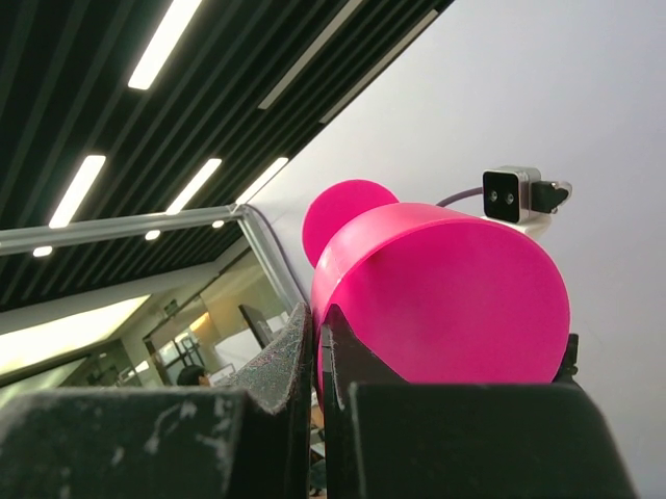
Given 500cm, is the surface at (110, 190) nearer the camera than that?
yes
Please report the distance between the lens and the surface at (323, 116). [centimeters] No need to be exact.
340cm
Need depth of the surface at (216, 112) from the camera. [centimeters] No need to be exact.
264cm
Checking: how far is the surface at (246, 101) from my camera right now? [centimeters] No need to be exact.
269cm
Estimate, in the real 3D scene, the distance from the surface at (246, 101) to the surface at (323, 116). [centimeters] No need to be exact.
87cm
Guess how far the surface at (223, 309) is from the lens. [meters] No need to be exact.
4.84m
